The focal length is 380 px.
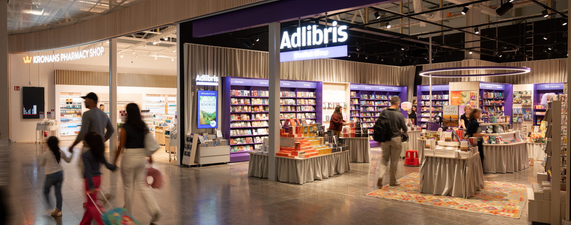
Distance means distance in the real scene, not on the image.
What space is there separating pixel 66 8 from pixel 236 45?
209 inches

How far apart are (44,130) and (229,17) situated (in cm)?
1055

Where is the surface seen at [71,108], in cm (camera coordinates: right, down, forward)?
(-968, -20, 1715)

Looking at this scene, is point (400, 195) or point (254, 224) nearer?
point (254, 224)

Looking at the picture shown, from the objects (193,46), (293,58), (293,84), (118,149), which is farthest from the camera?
(293,84)

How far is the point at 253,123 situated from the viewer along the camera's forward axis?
1113 centimetres

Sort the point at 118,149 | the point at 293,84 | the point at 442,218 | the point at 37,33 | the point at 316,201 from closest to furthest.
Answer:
1. the point at 118,149
2. the point at 442,218
3. the point at 316,201
4. the point at 293,84
5. the point at 37,33

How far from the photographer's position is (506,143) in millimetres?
8519

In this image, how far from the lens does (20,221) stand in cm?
476

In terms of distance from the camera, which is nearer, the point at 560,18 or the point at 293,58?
the point at 293,58

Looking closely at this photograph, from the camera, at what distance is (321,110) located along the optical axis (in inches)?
506

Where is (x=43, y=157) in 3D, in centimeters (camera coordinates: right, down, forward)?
(-298, 56, 468)

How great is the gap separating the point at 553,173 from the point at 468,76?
10.1 m

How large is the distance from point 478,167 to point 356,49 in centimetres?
820

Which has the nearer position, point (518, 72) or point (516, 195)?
point (516, 195)

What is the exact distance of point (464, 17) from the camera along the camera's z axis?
16196 millimetres

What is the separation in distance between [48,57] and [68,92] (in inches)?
138

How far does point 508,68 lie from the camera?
9144 millimetres

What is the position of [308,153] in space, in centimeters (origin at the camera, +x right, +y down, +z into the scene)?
(45, 81, 746)

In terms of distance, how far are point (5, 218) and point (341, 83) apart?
12.9 m

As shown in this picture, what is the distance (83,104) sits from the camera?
1771 cm

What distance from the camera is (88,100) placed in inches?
191

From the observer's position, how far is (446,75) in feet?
39.2
